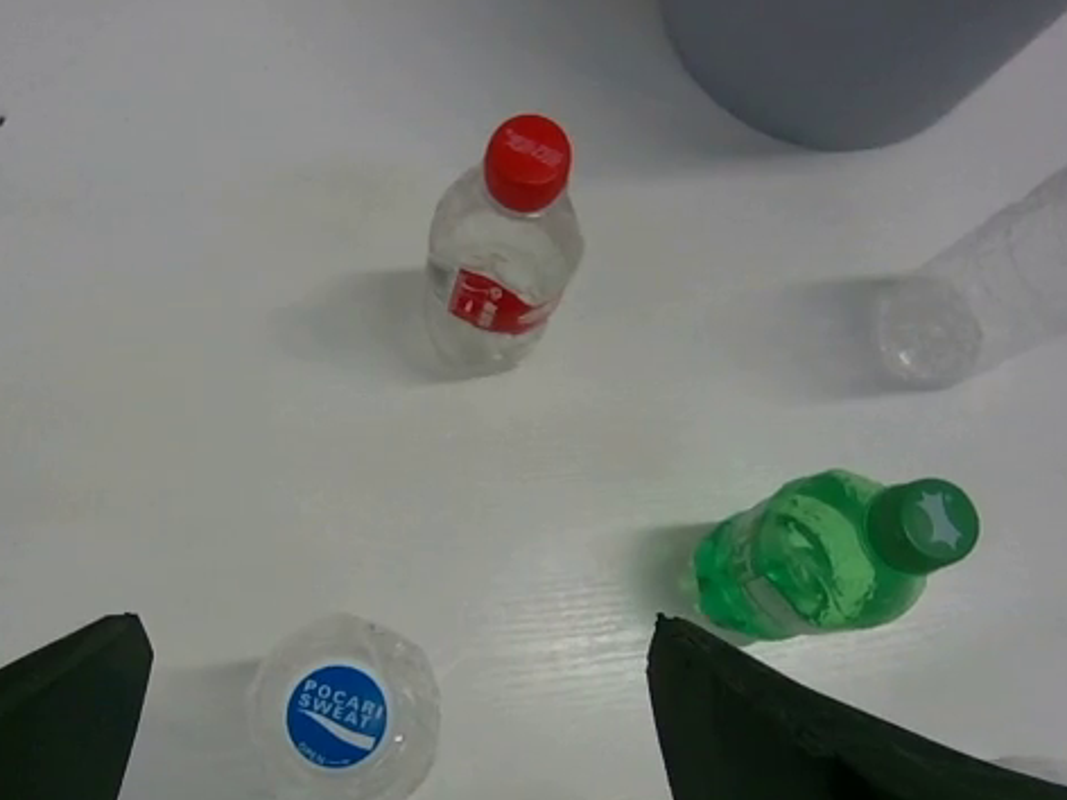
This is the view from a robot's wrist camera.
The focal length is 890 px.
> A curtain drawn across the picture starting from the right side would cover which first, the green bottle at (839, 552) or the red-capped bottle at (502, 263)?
the green bottle
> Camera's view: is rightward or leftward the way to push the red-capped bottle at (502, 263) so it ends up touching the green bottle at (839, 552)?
rightward
